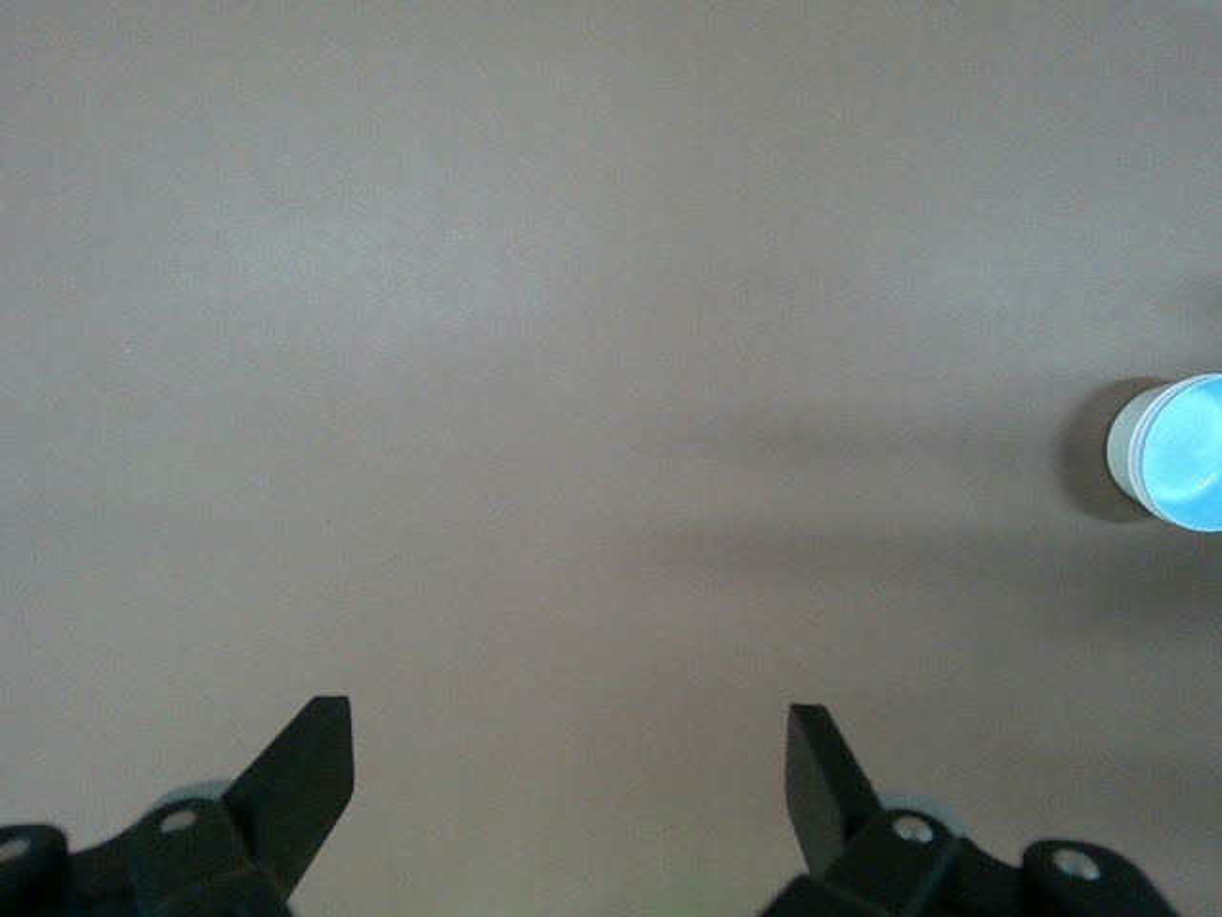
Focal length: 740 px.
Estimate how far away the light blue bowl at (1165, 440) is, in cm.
56.9
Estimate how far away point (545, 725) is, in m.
0.648
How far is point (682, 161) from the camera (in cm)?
57.1
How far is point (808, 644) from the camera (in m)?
0.634
